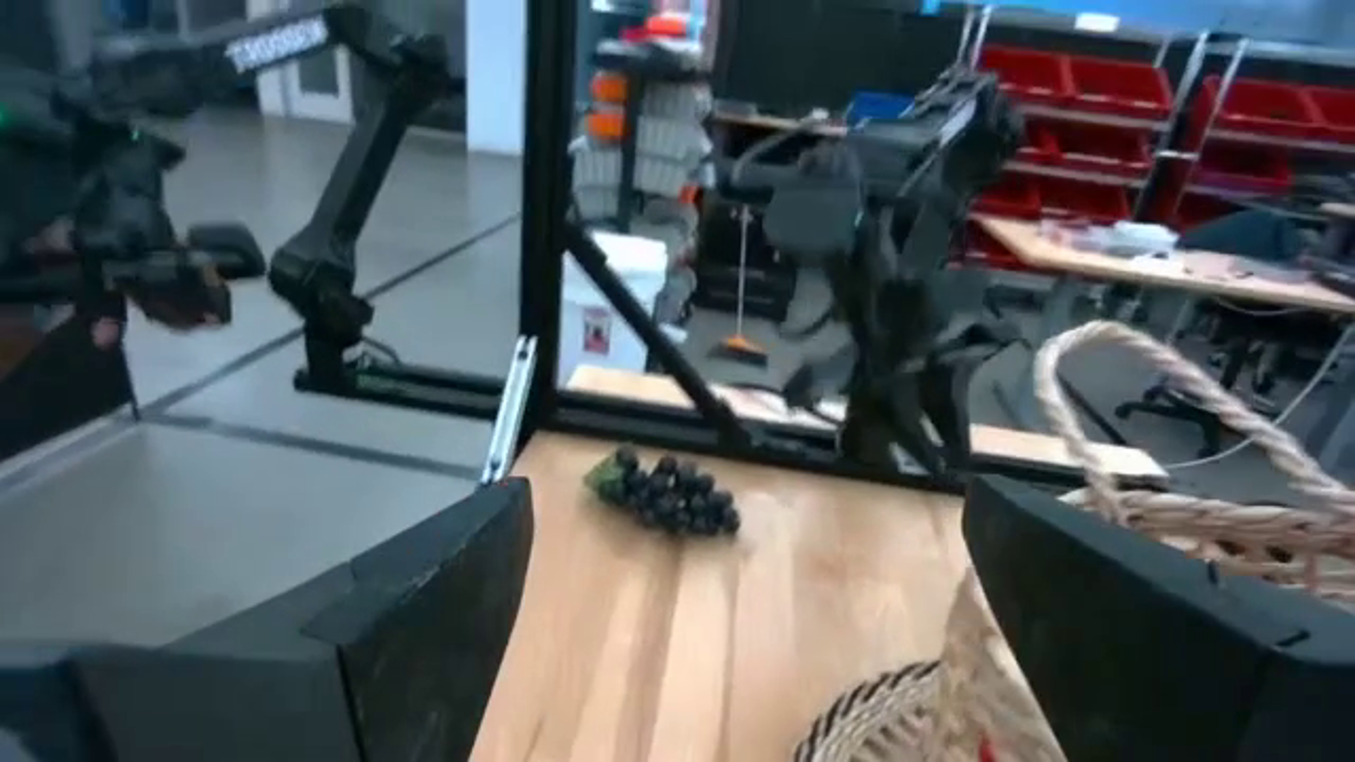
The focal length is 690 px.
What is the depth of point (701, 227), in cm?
354.6
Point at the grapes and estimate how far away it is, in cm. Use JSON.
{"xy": [667, 492], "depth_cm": 58.7}
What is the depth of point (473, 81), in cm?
548.9
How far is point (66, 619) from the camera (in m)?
1.411
